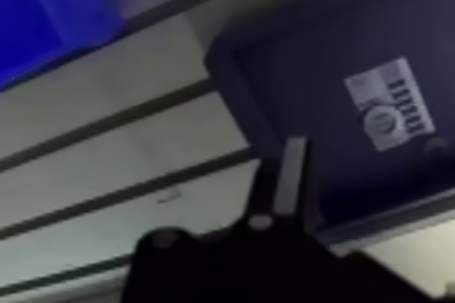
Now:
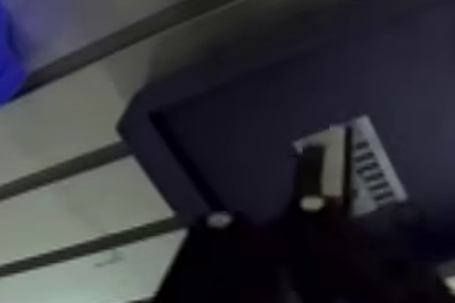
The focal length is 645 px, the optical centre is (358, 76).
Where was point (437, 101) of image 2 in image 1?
out of view
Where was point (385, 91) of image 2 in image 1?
[418, 37]
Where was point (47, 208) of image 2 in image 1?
[120, 148]
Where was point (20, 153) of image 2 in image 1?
[101, 96]
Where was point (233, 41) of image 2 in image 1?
out of view
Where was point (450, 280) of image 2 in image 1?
out of view
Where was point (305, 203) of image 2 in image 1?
on the gripper
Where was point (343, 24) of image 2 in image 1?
out of view
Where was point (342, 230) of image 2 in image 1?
on the gripper
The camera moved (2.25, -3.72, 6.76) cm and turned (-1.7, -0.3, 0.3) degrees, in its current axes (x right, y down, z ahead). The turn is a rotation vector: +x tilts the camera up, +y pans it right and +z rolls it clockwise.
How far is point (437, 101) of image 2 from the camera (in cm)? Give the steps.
Match in image 1: out of view, so can't triangulate
Depth ≈ 27.5 cm
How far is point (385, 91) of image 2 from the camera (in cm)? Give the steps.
Match in image 1: (418, 37)
Lens distortion: small
With the camera's turn undone = (418, 37) rotated by (1.7, 0.3, -0.3) degrees = (421, 17)
Disparity in y = 17 − 91 = -74 px
Pixels from centre = 17 − 76 = -59 px
Depth = (focal length × move down − pixels from centre × move ahead) / disparity = (645 × (-3.72) − (-59) × 6.76) / (-74) = (-2399.4 − (-398.84)) / (-74) = -2000.56 / (-74) = 27.0 cm
